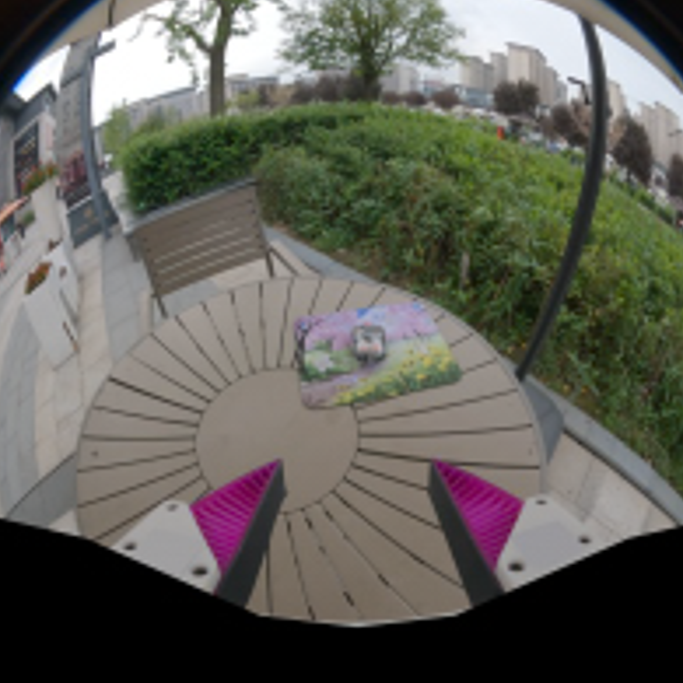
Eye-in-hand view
Q: distance camera the surface at (450, 555)
Reply in plain English.
A: Estimated at 29.1 cm.
Q: what is distance of the surface at (450, 194) to the camera
Reply in plain English.
A: About 166.0 cm.
Q: Who's closer to the camera, the surface at (274, 152) or the surface at (313, 534)? Reply in plain English.
A: Pretty sure it's the surface at (313, 534).
Q: what is distance between the surface at (306, 555) and the surface at (313, 534)
Reply in plain English.
A: Estimated: 3.1 cm.
Q: Which object has the greater depth, the surface at (264, 159) or the surface at (306, 555)? Reply in plain English.
A: Looks like the surface at (264, 159).
Q: what is distance of the surface at (352, 288) to the camera
Reply in plain English.
A: 68.5 cm or so.
Q: Determine the distance from the surface at (352, 288) to the surface at (450, 194). Reply in plain English.
A: That's roughly 141.3 cm.
